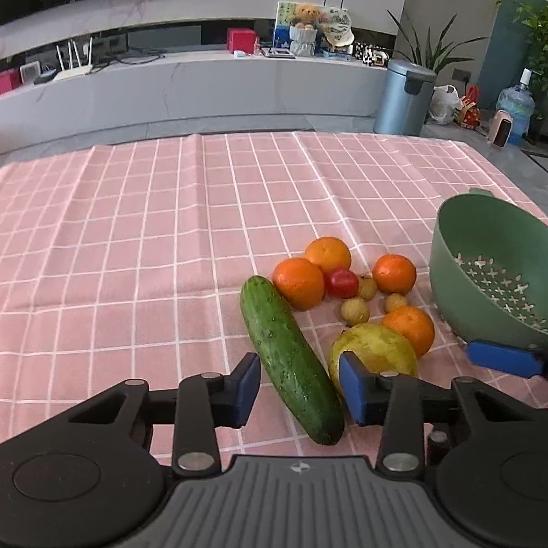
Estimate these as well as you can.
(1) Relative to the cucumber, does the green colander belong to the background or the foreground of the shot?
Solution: The background.
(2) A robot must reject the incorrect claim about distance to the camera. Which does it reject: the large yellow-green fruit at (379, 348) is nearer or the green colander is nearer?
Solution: The green colander is nearer.
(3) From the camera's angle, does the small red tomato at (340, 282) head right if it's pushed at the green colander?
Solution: Yes.
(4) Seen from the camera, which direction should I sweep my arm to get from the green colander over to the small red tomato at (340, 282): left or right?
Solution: Left.
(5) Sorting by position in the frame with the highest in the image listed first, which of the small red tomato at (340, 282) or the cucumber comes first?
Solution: The small red tomato.
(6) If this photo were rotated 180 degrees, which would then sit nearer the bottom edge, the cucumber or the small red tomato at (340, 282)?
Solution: The small red tomato.
